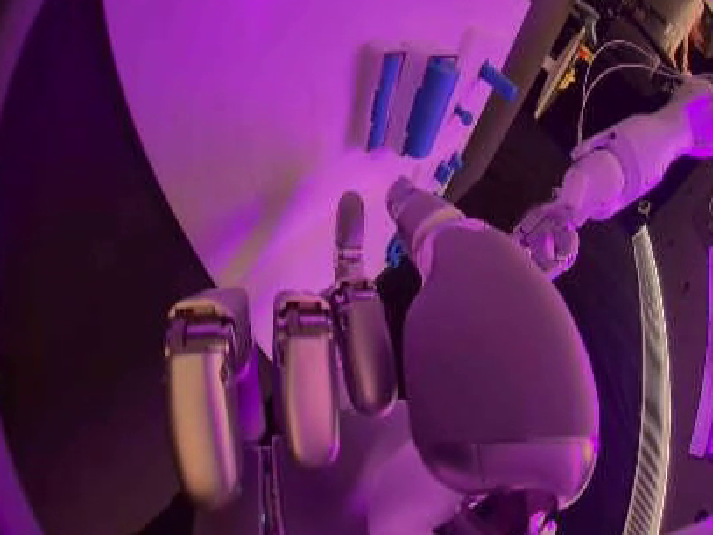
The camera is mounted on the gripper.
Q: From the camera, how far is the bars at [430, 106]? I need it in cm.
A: 14.3 centimetres from the camera.
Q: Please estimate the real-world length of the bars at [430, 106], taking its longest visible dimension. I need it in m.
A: I make the bars at [430, 106] about 0.065 metres.
